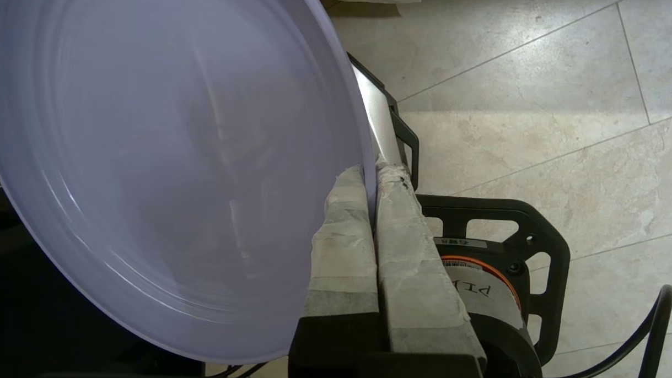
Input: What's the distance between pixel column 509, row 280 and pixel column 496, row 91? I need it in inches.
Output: 35in
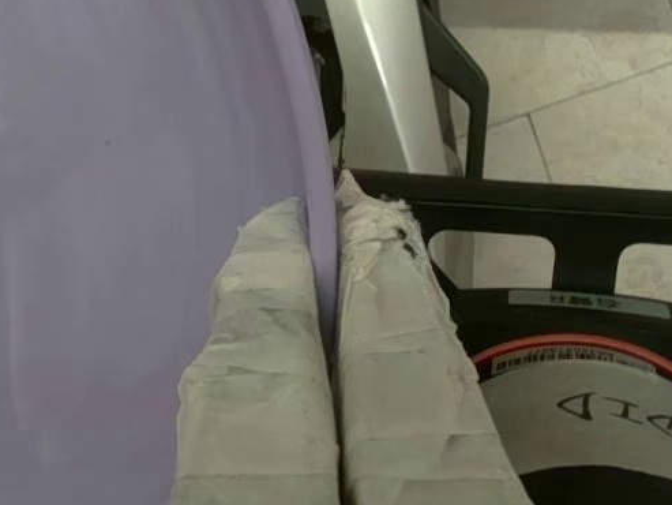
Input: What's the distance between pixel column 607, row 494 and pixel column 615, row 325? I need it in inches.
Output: 2in
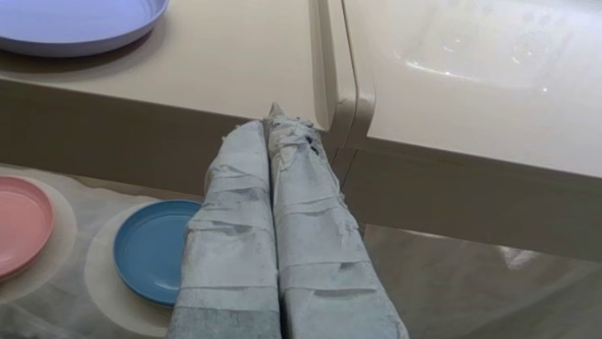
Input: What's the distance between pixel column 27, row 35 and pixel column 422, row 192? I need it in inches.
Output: 14in
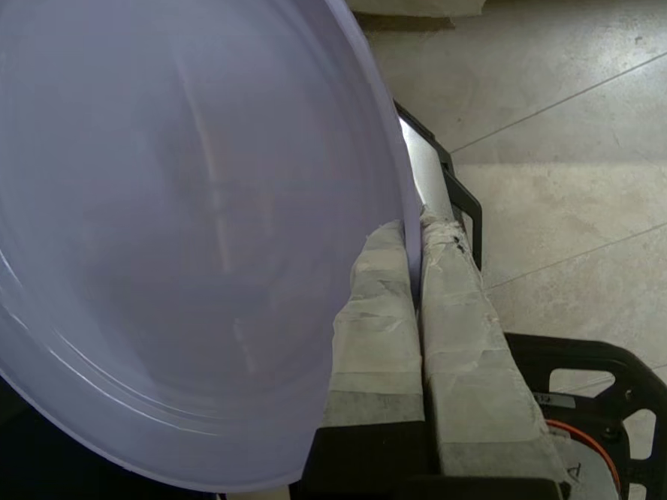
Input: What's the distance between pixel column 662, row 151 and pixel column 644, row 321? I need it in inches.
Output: 15in
